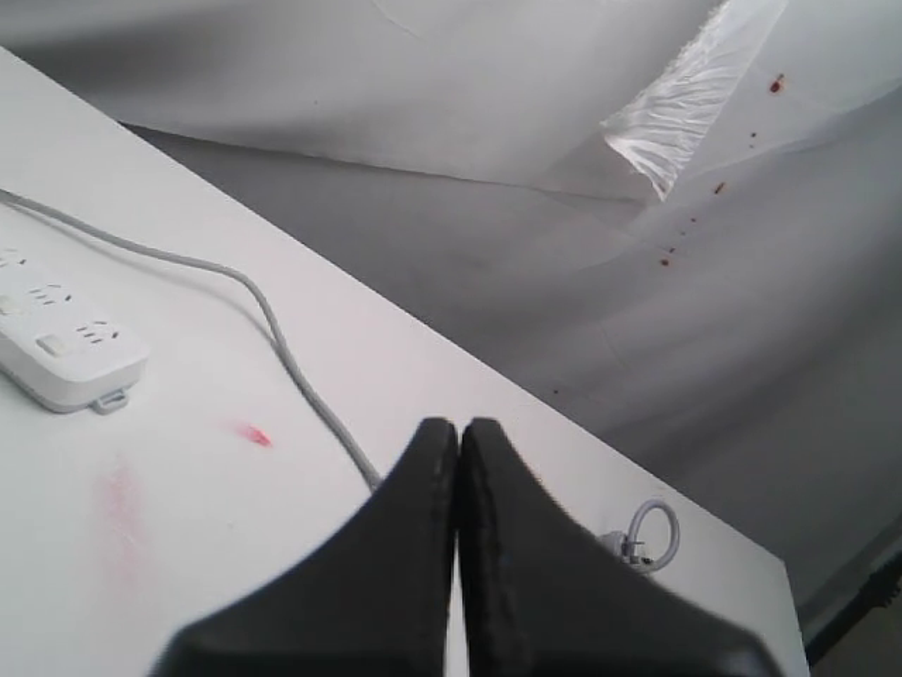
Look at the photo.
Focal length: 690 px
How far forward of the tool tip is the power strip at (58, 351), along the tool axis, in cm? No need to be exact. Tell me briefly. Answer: About 29cm.
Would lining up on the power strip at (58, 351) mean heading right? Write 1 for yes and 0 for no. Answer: 0
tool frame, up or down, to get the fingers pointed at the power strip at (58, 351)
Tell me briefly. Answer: It's down.
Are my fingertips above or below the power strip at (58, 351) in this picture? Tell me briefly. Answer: In the picture, the fingertips are below the power strip at (58, 351).
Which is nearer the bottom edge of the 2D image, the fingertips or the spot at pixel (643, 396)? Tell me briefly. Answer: The fingertips are closer to the bottom edge than the spot at pixel (643, 396).
